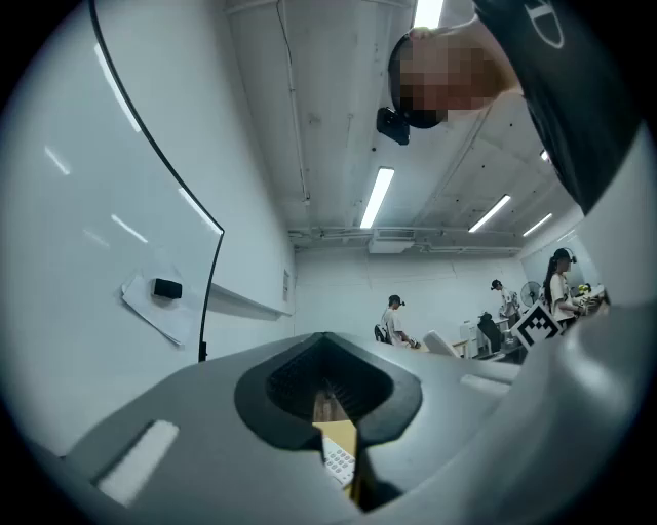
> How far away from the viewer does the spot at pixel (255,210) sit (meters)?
Around 1.55 meters
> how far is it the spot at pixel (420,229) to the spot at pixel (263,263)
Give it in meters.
Around 3.12 meters
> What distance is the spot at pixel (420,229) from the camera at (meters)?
Around 3.02 meters
